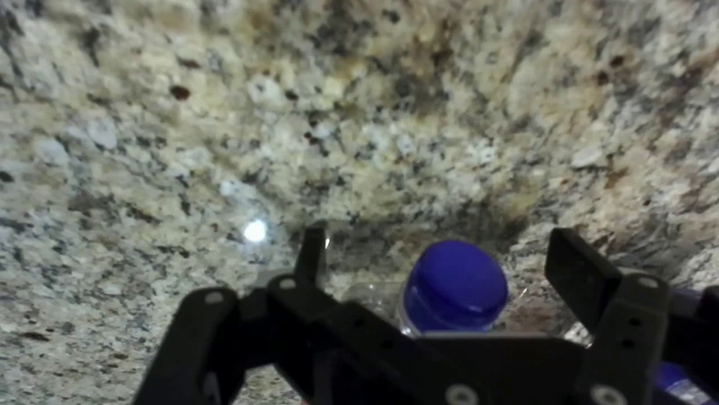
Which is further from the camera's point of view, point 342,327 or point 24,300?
point 24,300

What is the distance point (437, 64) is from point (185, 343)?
0.096 meters

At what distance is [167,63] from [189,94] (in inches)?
0.40

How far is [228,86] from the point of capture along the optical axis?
0.119 m

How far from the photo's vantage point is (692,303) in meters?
0.114

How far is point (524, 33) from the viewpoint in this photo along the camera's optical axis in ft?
0.364

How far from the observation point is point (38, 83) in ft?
0.383

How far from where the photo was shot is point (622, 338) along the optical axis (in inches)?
3.36

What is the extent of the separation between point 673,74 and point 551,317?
140 millimetres

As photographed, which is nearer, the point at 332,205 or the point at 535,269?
the point at 332,205

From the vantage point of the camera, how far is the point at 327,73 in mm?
117

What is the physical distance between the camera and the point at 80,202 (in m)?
0.150

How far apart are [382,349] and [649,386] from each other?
0.153 feet

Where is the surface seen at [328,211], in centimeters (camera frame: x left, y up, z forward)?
(1.3, -0.3, 15.7)

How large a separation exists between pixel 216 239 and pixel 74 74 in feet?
0.248

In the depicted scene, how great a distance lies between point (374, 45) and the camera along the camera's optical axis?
0.367 ft

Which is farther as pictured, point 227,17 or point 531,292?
point 531,292

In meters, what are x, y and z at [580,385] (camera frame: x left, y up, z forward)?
(-0.038, -0.031, 0.071)

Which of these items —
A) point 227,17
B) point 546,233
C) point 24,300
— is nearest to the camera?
point 227,17

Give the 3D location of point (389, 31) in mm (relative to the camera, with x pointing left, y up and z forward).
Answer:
(-7, 46, 109)

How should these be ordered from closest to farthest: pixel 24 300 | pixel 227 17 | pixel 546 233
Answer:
pixel 227 17 → pixel 546 233 → pixel 24 300

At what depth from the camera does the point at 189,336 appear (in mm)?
93

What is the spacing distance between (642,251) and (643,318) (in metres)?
0.108
